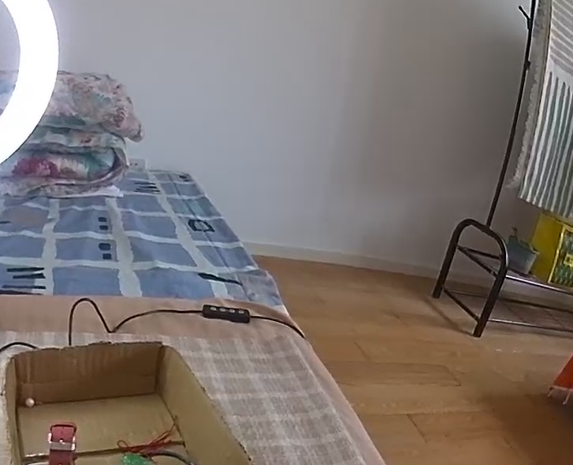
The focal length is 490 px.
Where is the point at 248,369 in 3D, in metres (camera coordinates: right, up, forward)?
(-0.044, -0.164, 0.569)

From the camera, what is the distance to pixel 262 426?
469 mm

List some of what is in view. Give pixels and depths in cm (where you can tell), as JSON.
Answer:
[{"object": "mattress", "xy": [74, 234], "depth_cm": 91.8}, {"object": "red watch", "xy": [62, 458], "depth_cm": 29.9}, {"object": "green pendant", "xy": [136, 464], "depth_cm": 36.7}, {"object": "clothes rack", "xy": [571, 147]}, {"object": "shallow cardboard box", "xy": [236, 462], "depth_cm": 35.1}]

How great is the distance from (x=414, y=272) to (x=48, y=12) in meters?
2.074

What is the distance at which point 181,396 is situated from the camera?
43.7cm

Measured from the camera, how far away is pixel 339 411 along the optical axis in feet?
1.749

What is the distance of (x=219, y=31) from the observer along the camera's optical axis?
1.611 meters

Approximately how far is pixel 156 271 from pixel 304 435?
1.476ft

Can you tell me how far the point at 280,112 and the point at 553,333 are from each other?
160.7cm

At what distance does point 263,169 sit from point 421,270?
36.23 inches

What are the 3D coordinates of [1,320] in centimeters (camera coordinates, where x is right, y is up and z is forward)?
(-35.9, -10.2, 53.3)

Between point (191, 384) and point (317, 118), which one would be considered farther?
point (317, 118)

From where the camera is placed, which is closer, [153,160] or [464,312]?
[153,160]

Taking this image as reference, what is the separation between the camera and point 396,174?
2.036m

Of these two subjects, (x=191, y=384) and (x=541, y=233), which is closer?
(x=191, y=384)

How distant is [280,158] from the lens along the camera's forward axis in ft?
6.071

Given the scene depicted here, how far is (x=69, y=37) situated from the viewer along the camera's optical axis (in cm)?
143.7

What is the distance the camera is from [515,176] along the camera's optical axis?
5.802 feet
